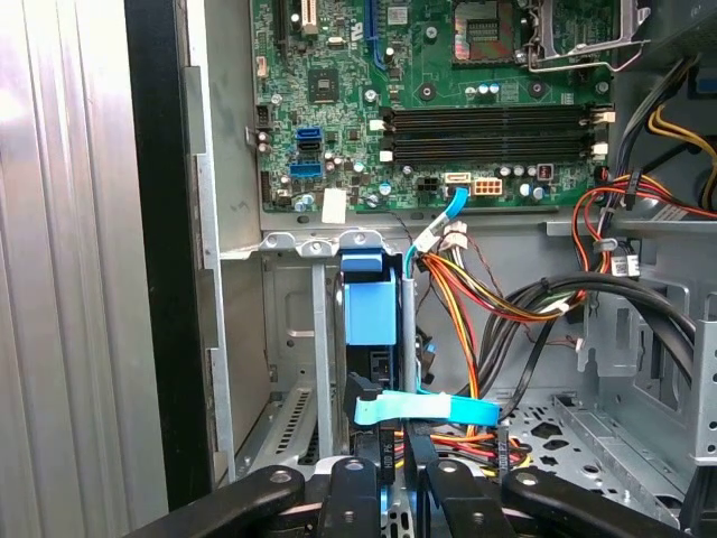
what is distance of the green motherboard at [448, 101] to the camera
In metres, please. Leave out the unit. 0.309
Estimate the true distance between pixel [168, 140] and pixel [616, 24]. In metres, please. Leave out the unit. 0.290
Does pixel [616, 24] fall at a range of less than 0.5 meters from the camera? Yep.
